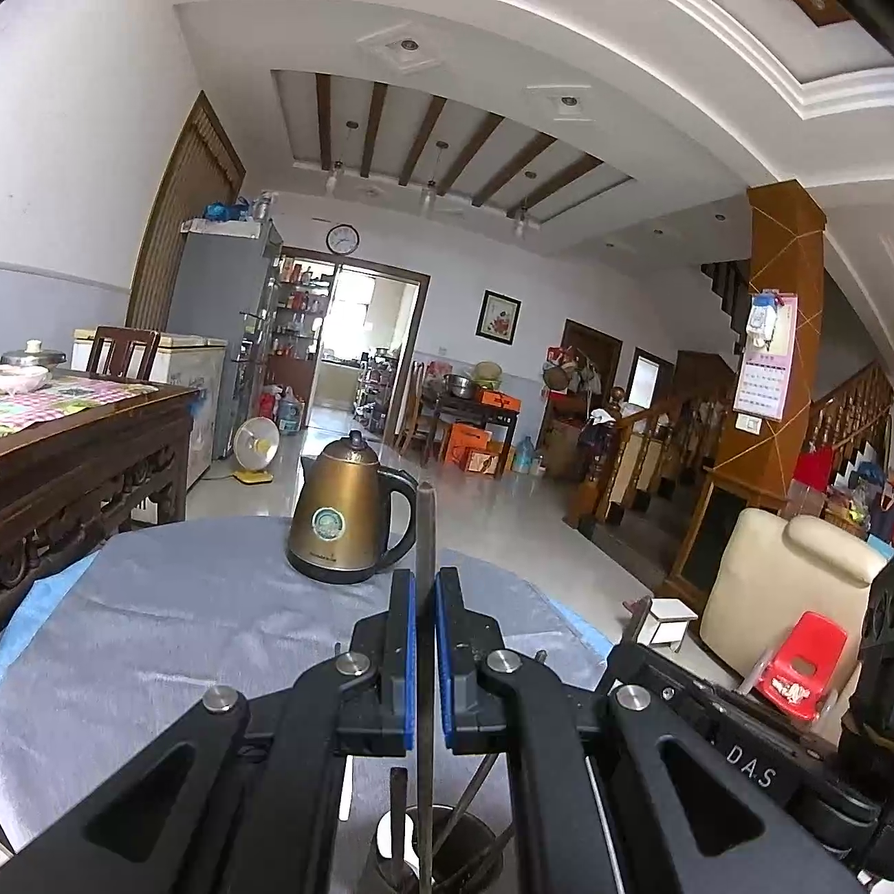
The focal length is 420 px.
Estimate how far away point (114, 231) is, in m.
1.530
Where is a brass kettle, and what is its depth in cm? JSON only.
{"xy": [340, 529], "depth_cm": 63.5}
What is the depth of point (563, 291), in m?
4.807
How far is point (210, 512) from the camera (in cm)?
208.7
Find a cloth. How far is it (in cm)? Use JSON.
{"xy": [175, 609], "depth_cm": 46.9}
